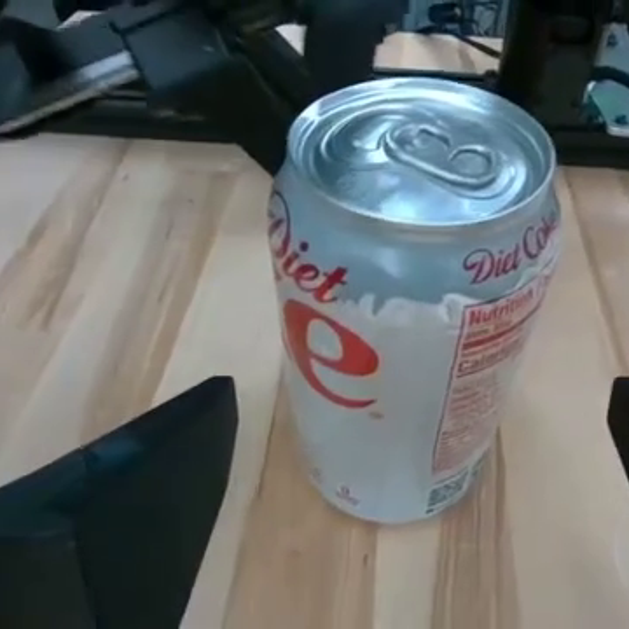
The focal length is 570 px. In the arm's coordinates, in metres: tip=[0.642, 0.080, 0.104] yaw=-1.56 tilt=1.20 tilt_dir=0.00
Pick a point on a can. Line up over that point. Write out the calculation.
Can: pixel (414, 315)
Where the gripper would land: (411, 596)
Gap right in the image: about -0.005 m
Gap up in the image: about 0.012 m
Image right, in the arm's axes = (cos(yaw), sin(yaw)) = (cos(-1.56), sin(-1.56)) = (0.011, -1.000)
Image up, in the arm's axes = (-sin(yaw), cos(yaw)) = (1.000, 0.011)
Move = gap right * image right + gap up * image up = -0.005 * (0.011, -1.000) + 0.012 * (1.000, 0.011) = (0.012, 0.005) m
Target = tip + move = (0.642, 0.080) + (0.012, 0.005) = (0.654, 0.085) m
Length of the move = sqrt(0.012^2 + 0.005^2) = 0.013 m
Lined up before moving (within 0.02 m)? 0.013 < 0.02, so yes
